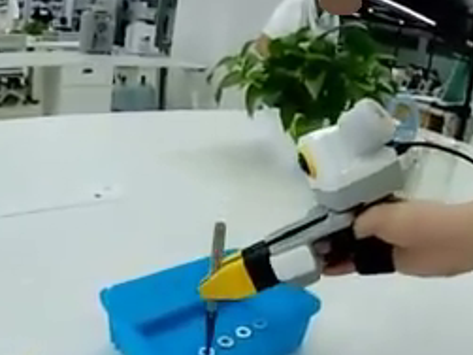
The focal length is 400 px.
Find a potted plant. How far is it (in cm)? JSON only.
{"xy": [311, 76], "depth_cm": 73.0}
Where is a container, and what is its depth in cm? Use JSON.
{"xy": [157, 312], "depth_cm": 35.6}
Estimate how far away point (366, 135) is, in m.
0.279
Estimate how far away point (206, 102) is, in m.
3.153
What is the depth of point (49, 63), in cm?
233.4
